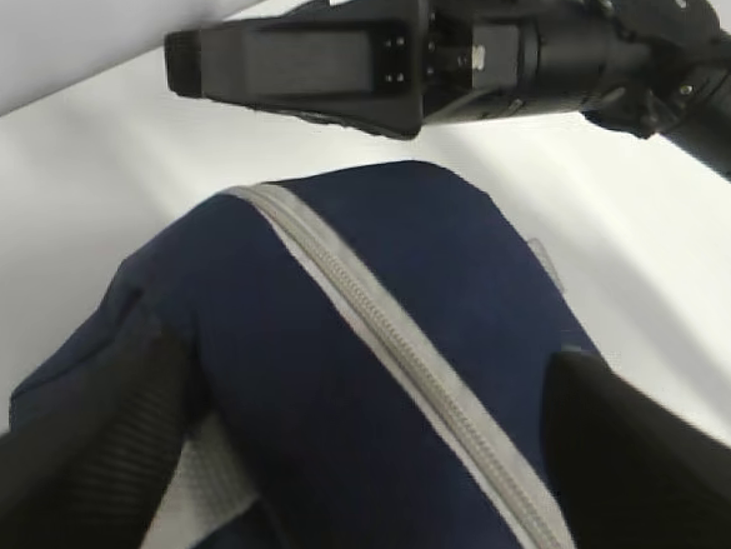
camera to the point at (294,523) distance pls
4.6 in
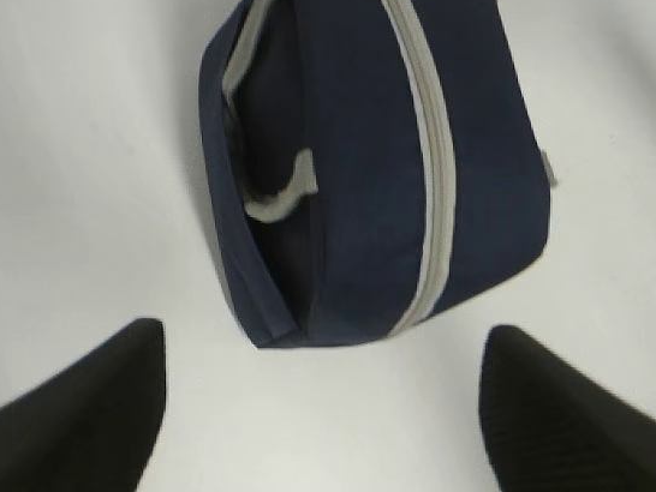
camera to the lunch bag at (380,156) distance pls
10.3 in
